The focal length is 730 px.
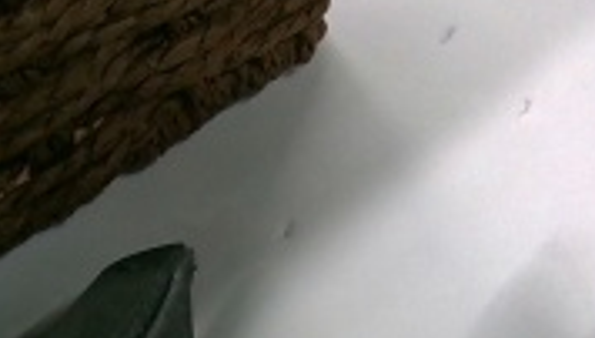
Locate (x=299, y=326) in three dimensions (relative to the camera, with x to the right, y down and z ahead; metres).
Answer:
(0.000, 0.024, 0.108)

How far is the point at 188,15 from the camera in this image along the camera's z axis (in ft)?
0.36

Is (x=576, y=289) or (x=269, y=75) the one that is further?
(x=269, y=75)

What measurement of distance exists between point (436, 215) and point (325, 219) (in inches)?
0.72

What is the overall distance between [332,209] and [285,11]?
0.03m

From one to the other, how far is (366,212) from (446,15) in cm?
4.9

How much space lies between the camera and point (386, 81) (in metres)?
0.14

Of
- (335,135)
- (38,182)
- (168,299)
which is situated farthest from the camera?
(335,135)

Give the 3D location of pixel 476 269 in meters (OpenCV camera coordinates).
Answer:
(0.028, 0.016, 0.113)

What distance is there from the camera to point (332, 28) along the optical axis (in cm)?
14.4

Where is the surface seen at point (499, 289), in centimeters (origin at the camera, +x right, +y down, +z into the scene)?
(3.2, 1.9, 11.0)

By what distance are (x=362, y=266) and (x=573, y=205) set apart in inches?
1.46

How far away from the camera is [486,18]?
14.5 cm

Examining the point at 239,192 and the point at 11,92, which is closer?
the point at 11,92

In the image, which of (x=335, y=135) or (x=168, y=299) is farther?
(x=335, y=135)

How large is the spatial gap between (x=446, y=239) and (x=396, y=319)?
0.055ft

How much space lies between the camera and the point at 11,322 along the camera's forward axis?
109 millimetres

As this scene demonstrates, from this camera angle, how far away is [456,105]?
133 millimetres

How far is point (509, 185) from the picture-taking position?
12.2 cm

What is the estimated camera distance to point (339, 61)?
0.14m

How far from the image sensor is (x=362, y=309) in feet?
0.36

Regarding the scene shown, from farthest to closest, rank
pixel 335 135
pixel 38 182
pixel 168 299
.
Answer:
pixel 335 135 > pixel 38 182 > pixel 168 299
